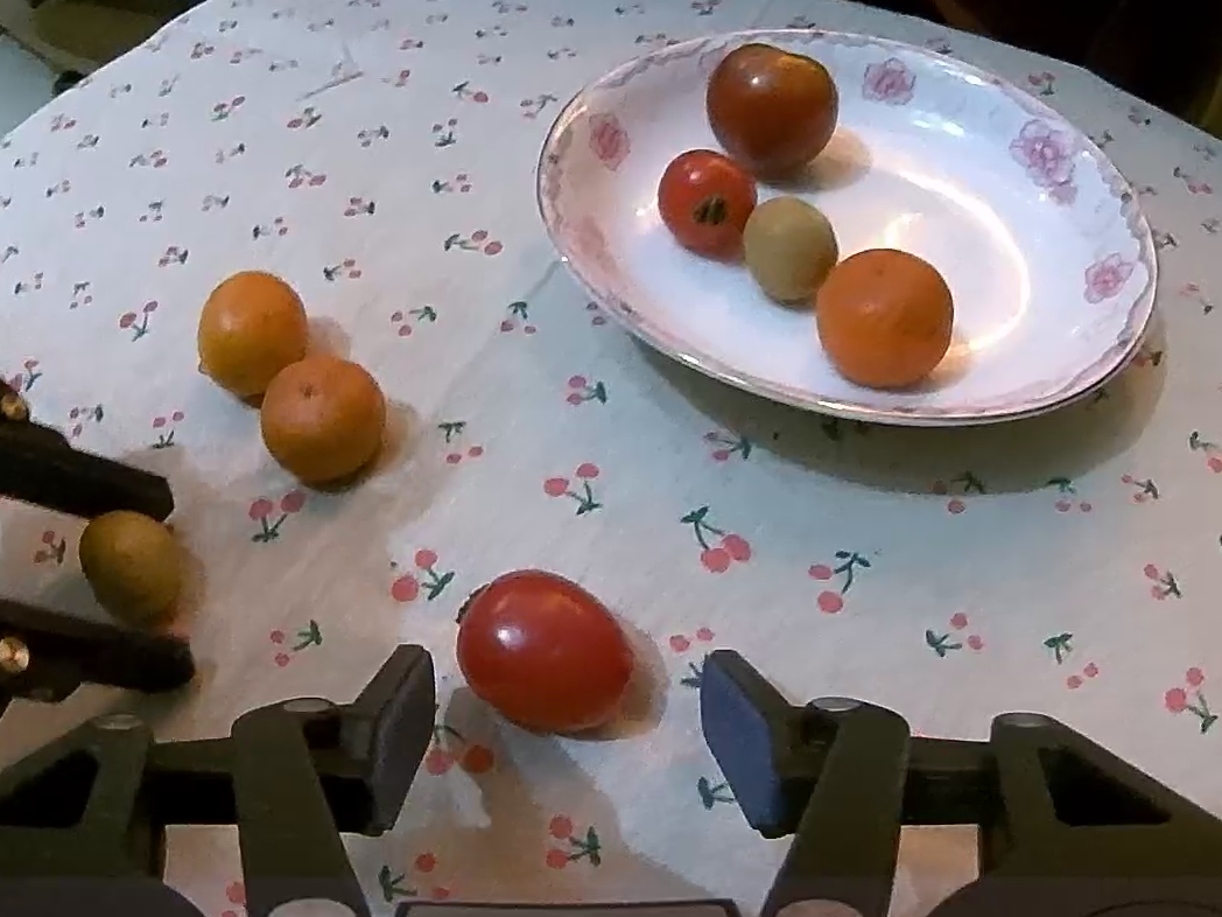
(1) To drag the small red tomato @ (536, 644) away from the orange fruit @ (886, 307), should I pull it rightward in the picture?
Solution: no
(2) An arm moving in from the image's left side grabs the first object it reaches horizontally. Which is it, the orange fruit @ (886, 307) or the small red tomato @ (536, 644)?
Solution: the small red tomato
(3) Suppose the image is cut in two down the middle and only the left piece is saved. Is the part of the white floral plate @ (945, 165) in the saved piece?
Solution: no
